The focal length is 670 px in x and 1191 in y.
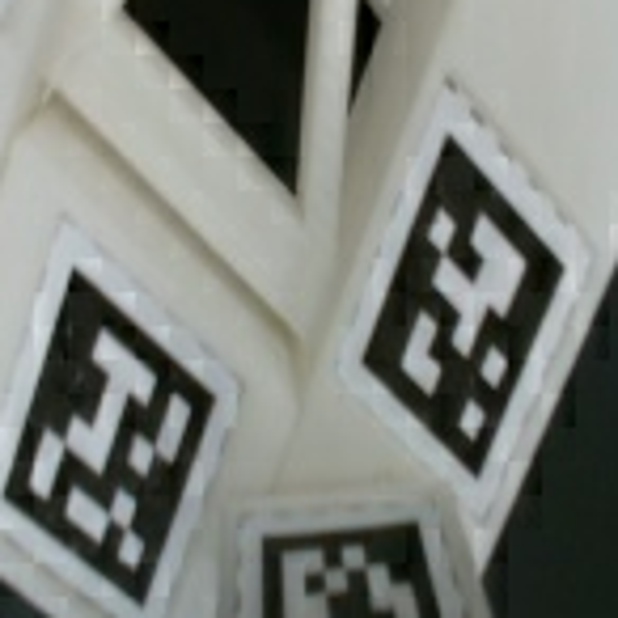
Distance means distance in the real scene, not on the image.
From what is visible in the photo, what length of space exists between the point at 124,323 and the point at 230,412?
15 mm

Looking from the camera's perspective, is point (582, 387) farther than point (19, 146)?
Yes

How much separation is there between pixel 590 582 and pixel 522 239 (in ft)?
0.471

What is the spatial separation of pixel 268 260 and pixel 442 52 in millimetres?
28

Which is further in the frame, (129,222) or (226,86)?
(226,86)

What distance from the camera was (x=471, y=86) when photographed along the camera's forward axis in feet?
0.278

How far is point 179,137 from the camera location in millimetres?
90

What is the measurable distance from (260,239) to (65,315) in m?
0.026

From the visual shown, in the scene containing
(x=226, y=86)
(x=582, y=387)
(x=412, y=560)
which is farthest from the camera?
(x=582, y=387)

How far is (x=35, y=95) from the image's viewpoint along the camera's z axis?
0.274ft

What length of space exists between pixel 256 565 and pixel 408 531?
1.8 cm

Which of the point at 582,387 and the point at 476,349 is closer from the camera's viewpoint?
the point at 476,349

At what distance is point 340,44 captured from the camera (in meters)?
0.091

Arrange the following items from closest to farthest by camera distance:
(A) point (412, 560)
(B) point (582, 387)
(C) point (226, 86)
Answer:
(A) point (412, 560)
(C) point (226, 86)
(B) point (582, 387)

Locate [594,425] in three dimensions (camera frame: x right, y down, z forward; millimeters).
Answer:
(85, 20, 199)

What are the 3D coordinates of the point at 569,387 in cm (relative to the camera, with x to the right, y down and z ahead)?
(7.6, 1.3, 19.5)

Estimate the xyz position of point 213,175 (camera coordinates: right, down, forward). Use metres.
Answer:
(-0.013, -0.010, 0.091)

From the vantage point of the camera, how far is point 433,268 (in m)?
0.088

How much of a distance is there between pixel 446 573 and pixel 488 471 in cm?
2.5

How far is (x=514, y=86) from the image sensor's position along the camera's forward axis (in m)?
0.085

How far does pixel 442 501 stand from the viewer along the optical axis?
0.081 meters

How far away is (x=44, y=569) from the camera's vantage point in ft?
0.291

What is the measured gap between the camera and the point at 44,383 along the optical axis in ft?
0.278
